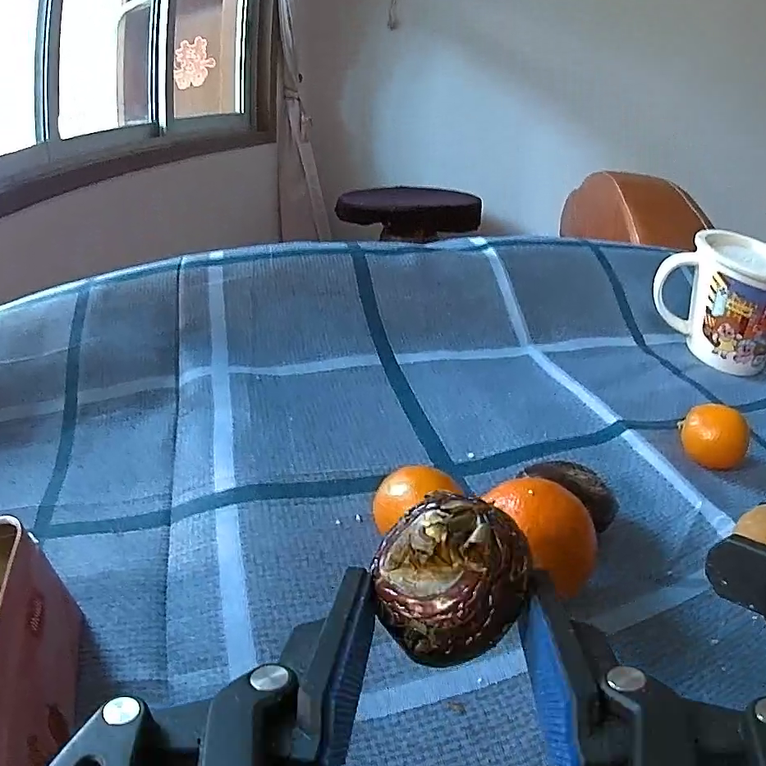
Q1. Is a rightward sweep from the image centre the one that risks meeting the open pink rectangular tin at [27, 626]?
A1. No.

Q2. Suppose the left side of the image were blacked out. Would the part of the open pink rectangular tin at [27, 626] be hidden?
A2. Yes.

